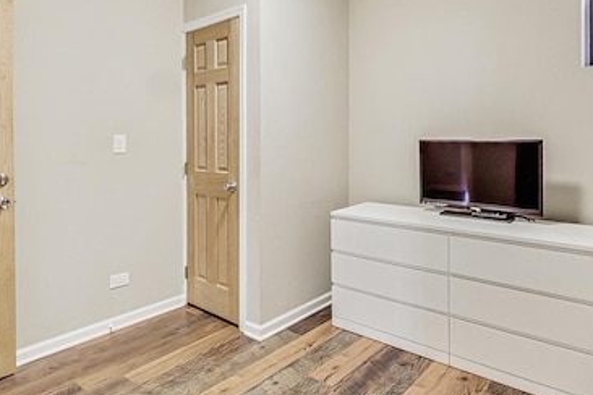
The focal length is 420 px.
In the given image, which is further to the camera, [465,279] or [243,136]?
[243,136]

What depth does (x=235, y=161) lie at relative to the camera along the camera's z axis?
9.23 ft

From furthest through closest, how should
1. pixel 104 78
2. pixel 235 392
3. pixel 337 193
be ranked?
pixel 337 193
pixel 104 78
pixel 235 392

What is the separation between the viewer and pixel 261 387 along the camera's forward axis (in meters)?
2.28

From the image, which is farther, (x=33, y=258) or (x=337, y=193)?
(x=337, y=193)

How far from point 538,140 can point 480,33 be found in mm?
826

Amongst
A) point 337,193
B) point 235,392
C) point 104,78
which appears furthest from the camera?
point 337,193

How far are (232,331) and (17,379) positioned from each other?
1.18 metres

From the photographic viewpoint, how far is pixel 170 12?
3.01 meters

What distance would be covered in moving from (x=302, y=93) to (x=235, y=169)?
0.72 metres

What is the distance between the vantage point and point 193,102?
3.10 meters

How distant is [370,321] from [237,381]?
91 cm

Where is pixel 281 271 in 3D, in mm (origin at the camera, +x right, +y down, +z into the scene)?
(-95, 478, 2911)

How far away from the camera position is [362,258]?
2772 millimetres

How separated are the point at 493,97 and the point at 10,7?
9.38 feet

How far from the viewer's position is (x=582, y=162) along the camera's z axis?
234 centimetres

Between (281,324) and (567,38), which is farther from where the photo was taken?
(281,324)

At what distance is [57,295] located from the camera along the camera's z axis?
2.67 meters

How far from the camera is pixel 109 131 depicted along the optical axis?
2.79 meters

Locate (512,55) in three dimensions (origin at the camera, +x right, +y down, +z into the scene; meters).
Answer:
(1.37, -0.90, 2.52)

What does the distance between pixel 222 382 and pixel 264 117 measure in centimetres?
153

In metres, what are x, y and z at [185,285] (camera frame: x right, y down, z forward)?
(-0.84, 0.65, 3.36)

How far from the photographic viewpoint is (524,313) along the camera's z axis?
215cm
